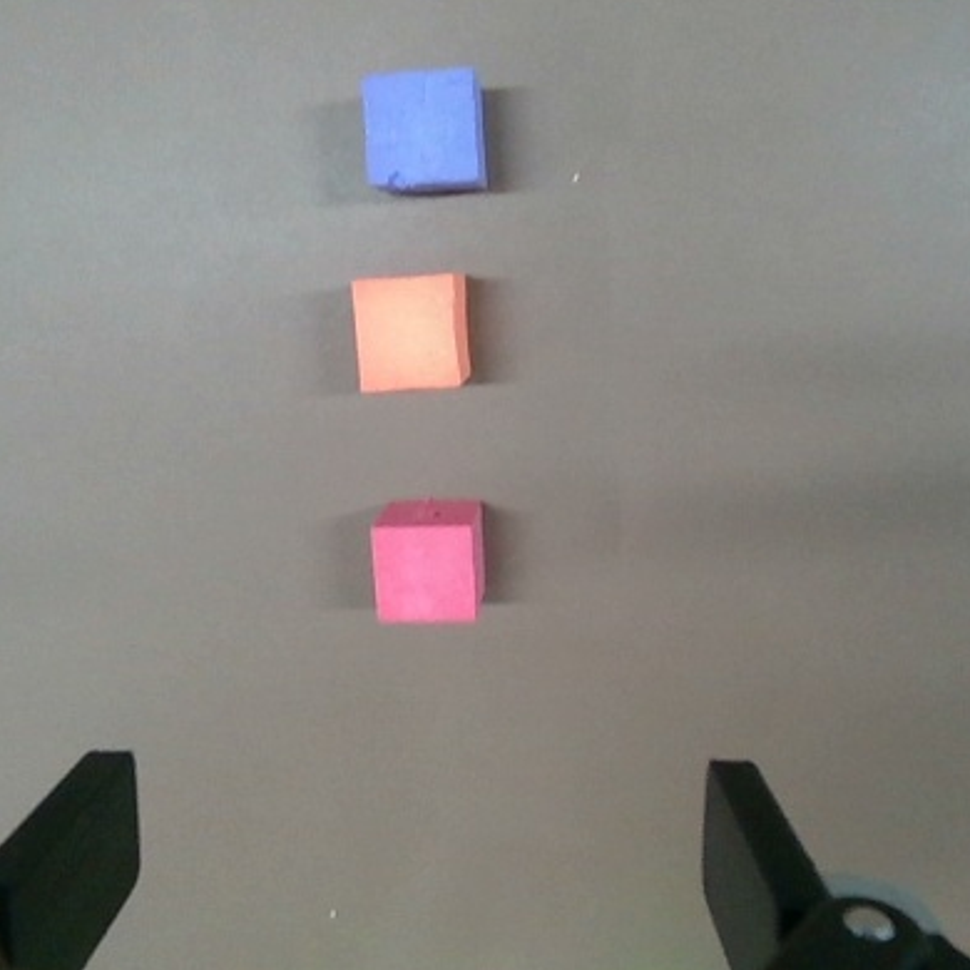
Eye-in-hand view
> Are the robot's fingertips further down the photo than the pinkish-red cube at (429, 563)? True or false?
true
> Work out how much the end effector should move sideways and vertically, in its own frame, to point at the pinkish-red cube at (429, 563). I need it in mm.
22 mm left, then 39 mm down
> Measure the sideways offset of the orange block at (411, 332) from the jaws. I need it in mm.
30 mm left
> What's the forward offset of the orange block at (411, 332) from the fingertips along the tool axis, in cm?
38.7 cm
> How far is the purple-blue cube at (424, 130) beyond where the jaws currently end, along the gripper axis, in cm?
37.7 cm
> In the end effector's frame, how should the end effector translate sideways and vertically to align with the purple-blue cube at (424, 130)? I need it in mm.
22 mm left, then 204 mm up
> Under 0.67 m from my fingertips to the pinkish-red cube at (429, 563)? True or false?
true
